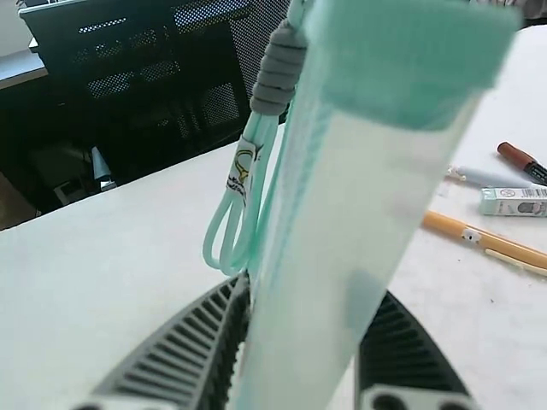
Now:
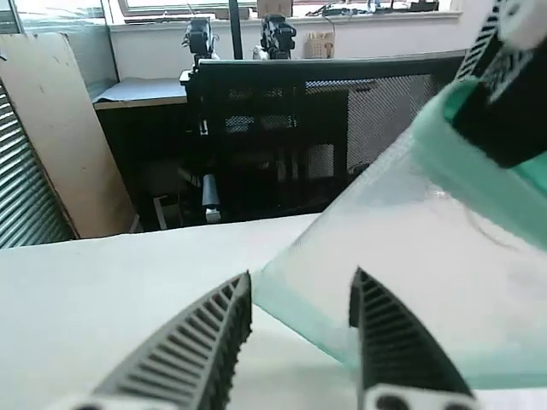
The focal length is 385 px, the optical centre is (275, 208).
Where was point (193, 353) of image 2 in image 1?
on the gripper
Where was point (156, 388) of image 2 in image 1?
on the gripper
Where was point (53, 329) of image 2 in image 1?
out of view
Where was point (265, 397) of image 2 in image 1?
hidden
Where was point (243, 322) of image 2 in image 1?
on the gripper
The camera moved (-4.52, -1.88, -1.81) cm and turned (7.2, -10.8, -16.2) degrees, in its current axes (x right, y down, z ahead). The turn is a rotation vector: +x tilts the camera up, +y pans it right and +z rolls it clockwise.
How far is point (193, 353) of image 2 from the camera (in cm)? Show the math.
Same point in image 1: it moves with the camera, so can't triangulate
Depth by eye ≈ 9.1 cm
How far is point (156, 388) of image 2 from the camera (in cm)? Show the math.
Same point in image 1: it moves with the camera, so can't triangulate
Depth by eye ≈ 8.1 cm
